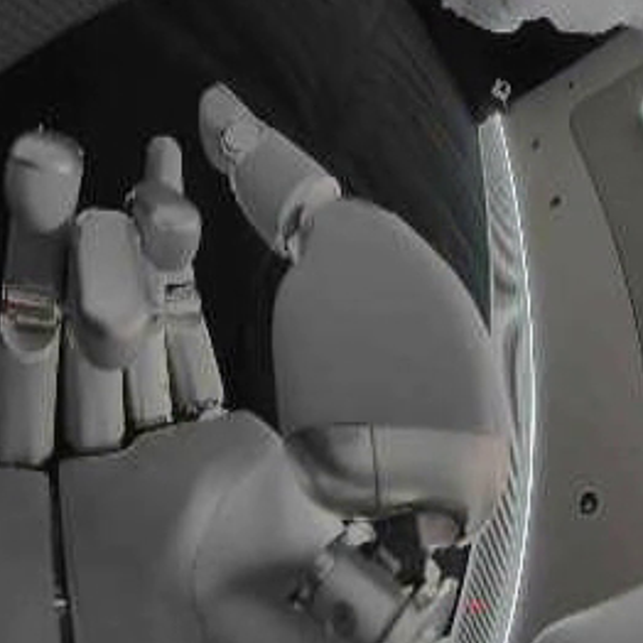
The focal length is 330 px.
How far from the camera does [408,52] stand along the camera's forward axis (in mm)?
1837

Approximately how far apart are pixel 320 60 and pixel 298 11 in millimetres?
208

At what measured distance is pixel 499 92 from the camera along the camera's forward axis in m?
2.493

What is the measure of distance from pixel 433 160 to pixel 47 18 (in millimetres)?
1927

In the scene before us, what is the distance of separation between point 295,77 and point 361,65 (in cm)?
52.1

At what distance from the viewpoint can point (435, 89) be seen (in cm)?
203.5

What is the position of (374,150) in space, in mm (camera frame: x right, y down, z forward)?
(246, -566, 1357)

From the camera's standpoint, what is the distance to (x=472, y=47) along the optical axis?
2303 mm

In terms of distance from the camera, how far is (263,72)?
37.96 inches

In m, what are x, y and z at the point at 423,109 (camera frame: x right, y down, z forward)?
(0.660, -0.962, 1.814)

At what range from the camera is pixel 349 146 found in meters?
1.237

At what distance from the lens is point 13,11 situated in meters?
0.098

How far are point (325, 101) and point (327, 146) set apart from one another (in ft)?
0.546

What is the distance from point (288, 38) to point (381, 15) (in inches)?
39.44

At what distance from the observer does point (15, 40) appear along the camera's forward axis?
0.387 ft

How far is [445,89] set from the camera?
7.228 ft

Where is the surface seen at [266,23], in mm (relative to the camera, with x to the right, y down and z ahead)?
(-159, -865, 997)
